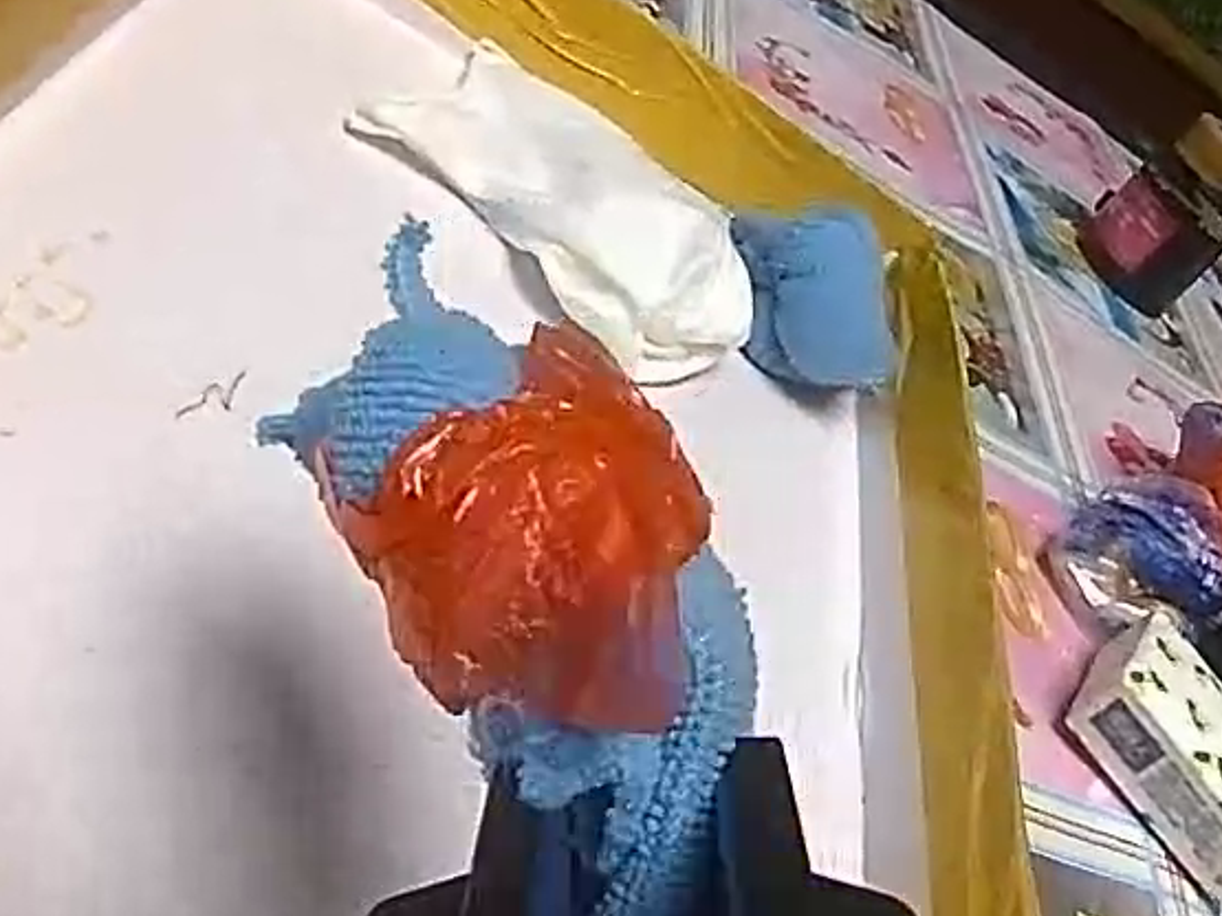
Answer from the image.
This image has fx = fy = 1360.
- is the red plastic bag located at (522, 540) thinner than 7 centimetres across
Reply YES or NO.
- YES
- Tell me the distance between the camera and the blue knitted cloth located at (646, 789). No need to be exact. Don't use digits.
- eleven centimetres
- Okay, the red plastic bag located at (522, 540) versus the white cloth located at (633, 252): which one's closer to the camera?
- the red plastic bag
